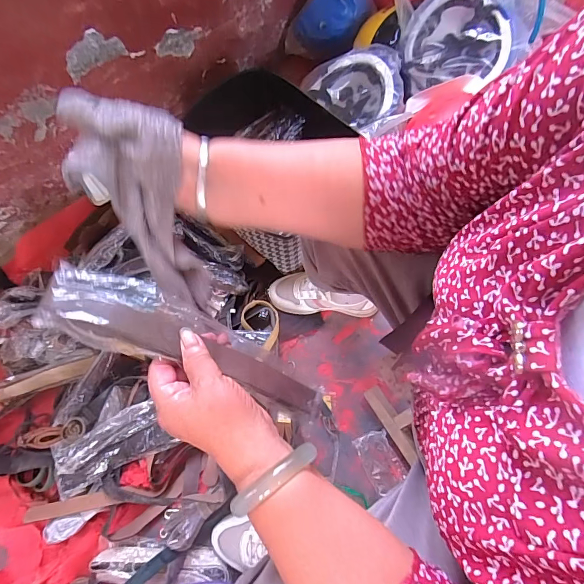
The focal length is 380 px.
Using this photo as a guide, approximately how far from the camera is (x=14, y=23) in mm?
683

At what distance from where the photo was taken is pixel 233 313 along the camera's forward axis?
0.834 m

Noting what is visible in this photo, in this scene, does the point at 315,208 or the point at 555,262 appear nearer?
the point at 555,262

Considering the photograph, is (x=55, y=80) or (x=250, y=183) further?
(x=55, y=80)

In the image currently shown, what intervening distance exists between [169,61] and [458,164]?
90.6 centimetres

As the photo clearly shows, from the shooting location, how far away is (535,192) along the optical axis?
0.778 ft

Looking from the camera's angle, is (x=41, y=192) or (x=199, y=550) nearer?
(x=199, y=550)

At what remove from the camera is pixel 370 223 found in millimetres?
348

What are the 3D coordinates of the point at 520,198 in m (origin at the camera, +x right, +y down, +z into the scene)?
(0.145, -0.059, 0.247)

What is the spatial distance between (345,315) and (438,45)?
69.6 centimetres

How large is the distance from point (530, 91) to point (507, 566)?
28.0cm

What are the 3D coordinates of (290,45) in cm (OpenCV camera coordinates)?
(-0.6, -68.7, 105.9)

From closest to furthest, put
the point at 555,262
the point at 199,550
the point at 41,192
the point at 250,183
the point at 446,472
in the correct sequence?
1. the point at 555,262
2. the point at 446,472
3. the point at 250,183
4. the point at 199,550
5. the point at 41,192

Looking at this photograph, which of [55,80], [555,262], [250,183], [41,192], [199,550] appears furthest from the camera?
[41,192]

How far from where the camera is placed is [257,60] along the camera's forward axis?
108.0 cm

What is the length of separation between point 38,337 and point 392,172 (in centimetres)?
73.9

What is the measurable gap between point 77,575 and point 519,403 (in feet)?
2.732

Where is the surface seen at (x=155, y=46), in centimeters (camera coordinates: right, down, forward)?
(-32.0, -57.5, 87.7)

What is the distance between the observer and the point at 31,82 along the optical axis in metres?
0.766

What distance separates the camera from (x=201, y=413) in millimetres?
265

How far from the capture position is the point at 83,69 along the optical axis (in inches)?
32.20

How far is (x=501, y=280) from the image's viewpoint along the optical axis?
250mm

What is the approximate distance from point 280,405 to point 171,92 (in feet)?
3.098
